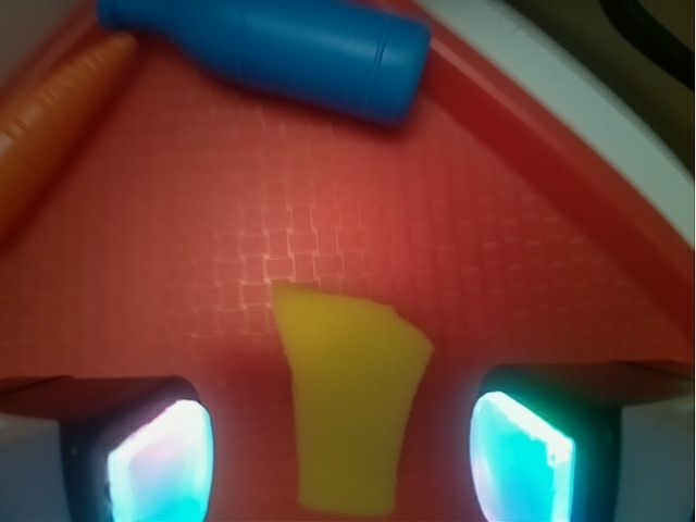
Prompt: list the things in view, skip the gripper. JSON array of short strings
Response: ["blue bottle", "orange carrot-like object", "yellow sponge-like piece", "red tray", "black cable"]

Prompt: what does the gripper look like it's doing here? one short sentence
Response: It looks like it's lining up to grasp the yellow piece between its open fingers.

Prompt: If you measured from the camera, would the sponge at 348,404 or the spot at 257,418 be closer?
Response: the sponge at 348,404

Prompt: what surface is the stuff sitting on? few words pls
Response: a red tray with a woven texture

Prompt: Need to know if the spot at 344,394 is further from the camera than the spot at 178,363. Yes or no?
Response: no

